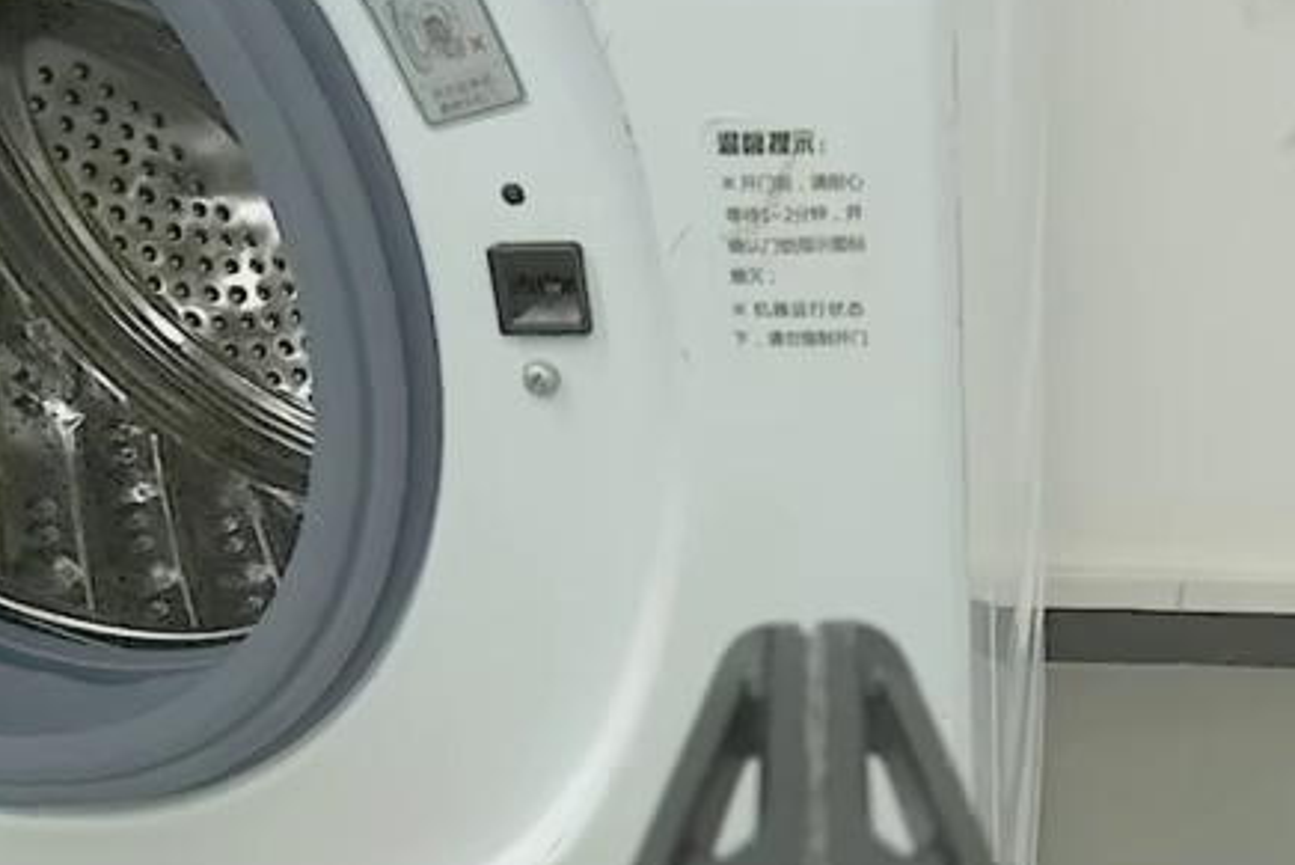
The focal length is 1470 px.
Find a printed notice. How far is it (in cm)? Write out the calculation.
Pixel: (791, 313)
Edge pixels: (785, 126), (785, 358)
Apparent span = 358 - 126 = 232 px
Actual span ~ 4.7 cm
Depth = focal length * actual span / apparent span = 1470 * 4.7 / 232 = 29.8 cm
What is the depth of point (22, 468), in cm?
73.5
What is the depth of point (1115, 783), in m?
0.918
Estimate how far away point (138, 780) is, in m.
0.448
